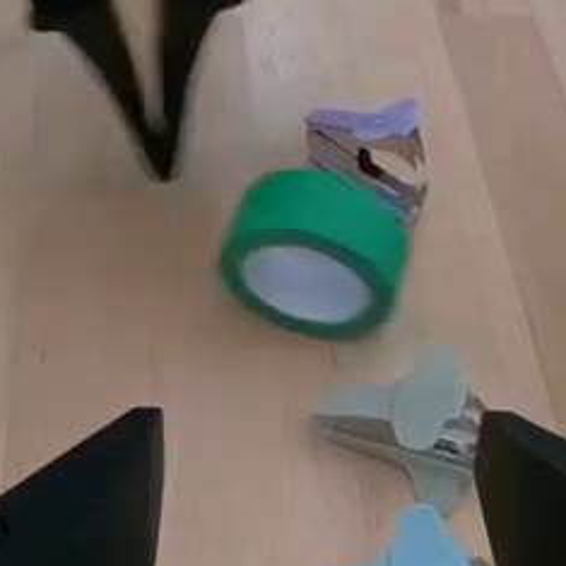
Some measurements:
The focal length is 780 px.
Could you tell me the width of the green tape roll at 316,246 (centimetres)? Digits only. 5.6
